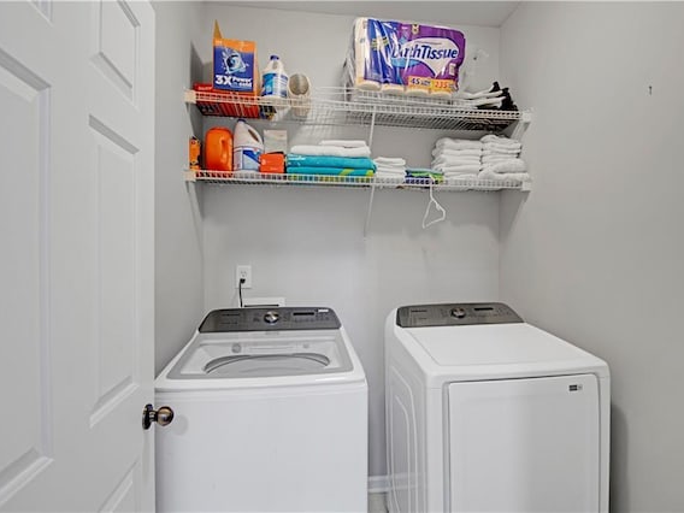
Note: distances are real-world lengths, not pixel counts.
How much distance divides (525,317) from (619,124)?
1.04 m

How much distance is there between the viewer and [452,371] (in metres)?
1.27

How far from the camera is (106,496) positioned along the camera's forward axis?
2.64 ft

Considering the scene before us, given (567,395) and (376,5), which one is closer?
(567,395)

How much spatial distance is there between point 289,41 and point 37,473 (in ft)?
7.19

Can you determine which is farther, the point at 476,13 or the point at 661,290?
the point at 476,13

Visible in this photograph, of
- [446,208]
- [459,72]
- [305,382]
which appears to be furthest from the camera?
[446,208]

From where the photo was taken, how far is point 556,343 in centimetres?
154

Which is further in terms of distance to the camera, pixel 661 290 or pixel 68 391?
pixel 661 290

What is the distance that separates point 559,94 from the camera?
5.69ft

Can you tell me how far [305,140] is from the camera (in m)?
2.13

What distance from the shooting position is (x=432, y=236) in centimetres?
225

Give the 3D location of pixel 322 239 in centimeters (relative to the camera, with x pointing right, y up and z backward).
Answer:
(-12, 10, -214)

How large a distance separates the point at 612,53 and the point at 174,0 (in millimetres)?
1746

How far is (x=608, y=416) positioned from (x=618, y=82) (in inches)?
48.3

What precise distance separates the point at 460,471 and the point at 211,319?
1.26 meters

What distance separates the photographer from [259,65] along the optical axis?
2.05m

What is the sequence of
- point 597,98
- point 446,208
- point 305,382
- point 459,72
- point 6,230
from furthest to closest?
point 446,208, point 459,72, point 597,98, point 305,382, point 6,230

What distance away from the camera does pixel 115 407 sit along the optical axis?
0.85 metres

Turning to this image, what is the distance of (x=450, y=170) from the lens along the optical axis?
6.51 ft

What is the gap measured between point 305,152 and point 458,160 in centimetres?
83

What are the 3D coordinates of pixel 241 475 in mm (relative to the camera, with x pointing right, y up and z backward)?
(-321, -697, -1167)

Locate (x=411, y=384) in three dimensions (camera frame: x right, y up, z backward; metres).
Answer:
(0.27, -0.50, -1.45)
